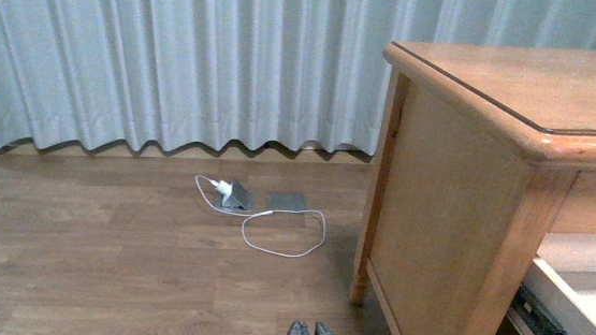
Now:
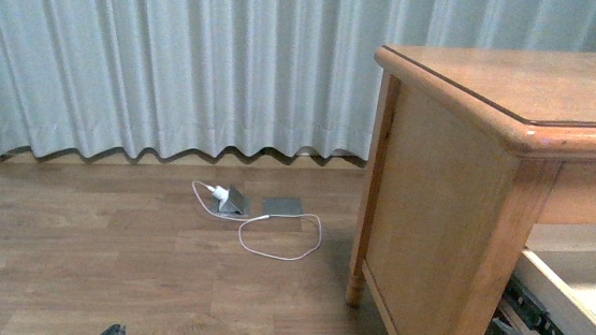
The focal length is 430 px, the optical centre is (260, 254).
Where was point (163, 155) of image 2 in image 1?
[166, 148]
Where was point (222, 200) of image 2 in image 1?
[226, 194]
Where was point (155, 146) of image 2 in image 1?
[158, 139]
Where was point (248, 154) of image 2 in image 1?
[252, 147]
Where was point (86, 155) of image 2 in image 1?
[88, 147]
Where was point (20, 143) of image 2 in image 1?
[23, 134]
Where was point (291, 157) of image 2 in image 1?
[295, 151]
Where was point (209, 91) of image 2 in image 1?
[214, 84]
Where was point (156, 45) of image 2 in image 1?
[159, 37]
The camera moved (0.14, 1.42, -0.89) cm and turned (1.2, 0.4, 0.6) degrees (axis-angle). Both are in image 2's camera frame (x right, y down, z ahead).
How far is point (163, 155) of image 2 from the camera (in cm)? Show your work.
Same point in image 1: (166, 148)
Lens distortion: small
Corrected for the turn = (166, 148) rotated by (-1.2, -0.4, -0.6) degrees = (162, 158)
Parallax in y = 158 - 155 = 3 px, too small to triangulate
Depth ≈ 158.0 cm
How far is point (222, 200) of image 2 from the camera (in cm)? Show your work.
Same point in image 1: (226, 194)
Lens distortion: small
Corrected for the turn = (226, 194) rotated by (-1.2, -0.4, -0.6) degrees = (222, 203)
Parallax in y = 203 - 200 = 3 px, too small to triangulate
Depth ≈ 130.8 cm
